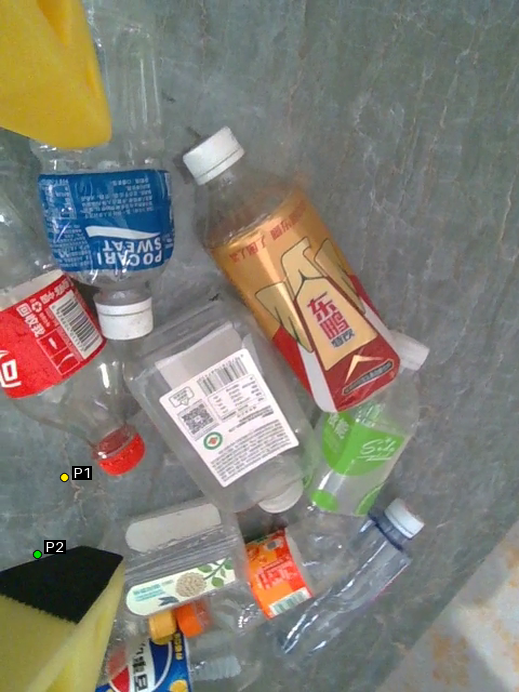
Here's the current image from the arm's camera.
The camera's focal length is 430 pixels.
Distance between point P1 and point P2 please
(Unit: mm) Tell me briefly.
Roughly 74 mm in a straight line.
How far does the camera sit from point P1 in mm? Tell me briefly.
Point P1 sits about 310 mm away.
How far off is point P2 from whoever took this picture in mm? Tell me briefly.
That's 328 mm.
